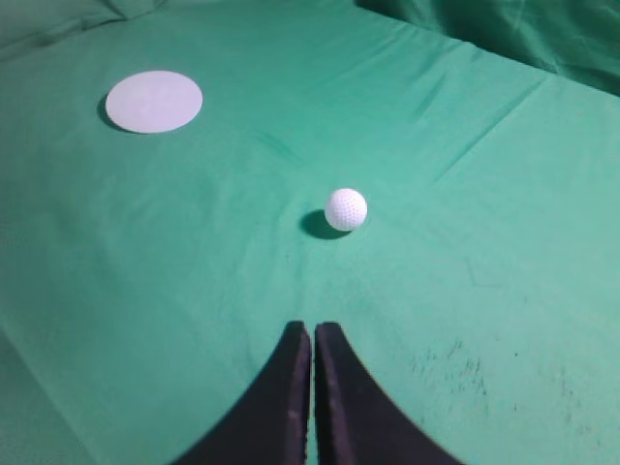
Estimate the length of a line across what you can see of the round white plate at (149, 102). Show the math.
Real span ≈ 13.0 cm
Opposite edges: (106, 102), (201, 102)
Apparent span = 201 - 106 = 95 px
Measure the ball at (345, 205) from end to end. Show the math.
Real span ≈ 4.0 cm
Opposite edges: (345, 188), (345, 231)
Apparent span = 231 - 188 = 43 px
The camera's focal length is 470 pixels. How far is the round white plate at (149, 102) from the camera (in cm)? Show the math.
Distance from the camera = focal length × real span / apparent span = 470 × 13.0 / 95 = 64.3 cm
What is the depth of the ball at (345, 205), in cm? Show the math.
Distance from the camera = focal length × real span / apparent span = 470 × 4.0 / 43 = 43.7 cm
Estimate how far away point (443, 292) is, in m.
0.414
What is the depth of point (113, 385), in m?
0.362
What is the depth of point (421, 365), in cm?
36.6
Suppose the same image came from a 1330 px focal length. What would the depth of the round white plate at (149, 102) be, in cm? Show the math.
Distance from the camera = focal length × real span / apparent span = 1330 × 13.0 / 95 = 182.0 cm
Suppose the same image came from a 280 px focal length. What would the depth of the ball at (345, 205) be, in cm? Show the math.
Distance from the camera = focal length × real span / apparent span = 280 × 4.0 / 43 = 26.0 cm
